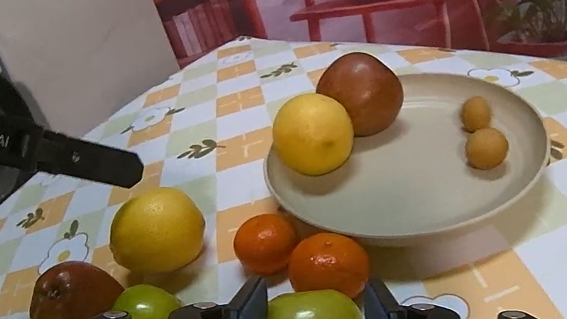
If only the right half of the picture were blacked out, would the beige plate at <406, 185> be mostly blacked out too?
Yes.
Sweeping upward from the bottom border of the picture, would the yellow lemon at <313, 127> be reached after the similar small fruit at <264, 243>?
Yes.
